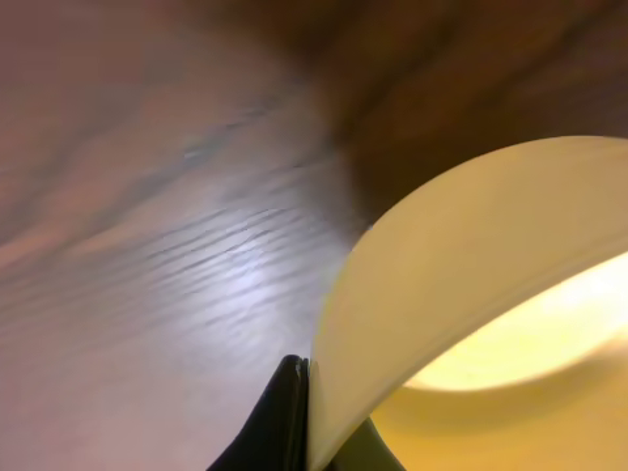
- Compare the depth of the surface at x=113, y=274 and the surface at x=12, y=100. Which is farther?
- the surface at x=113, y=274
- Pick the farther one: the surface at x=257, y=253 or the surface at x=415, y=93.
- the surface at x=257, y=253
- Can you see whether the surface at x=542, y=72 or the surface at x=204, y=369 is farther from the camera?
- the surface at x=204, y=369
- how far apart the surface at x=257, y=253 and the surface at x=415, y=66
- roughly 7.9 centimeters
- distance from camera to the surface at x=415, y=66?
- roughly 12.2 centimeters
